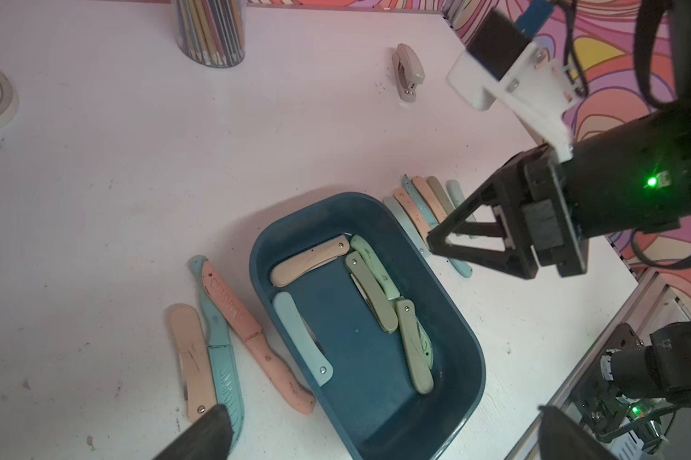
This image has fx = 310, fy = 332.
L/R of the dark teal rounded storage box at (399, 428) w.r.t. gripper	right
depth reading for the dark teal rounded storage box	30.9 centimetres
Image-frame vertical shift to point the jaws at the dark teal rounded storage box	down
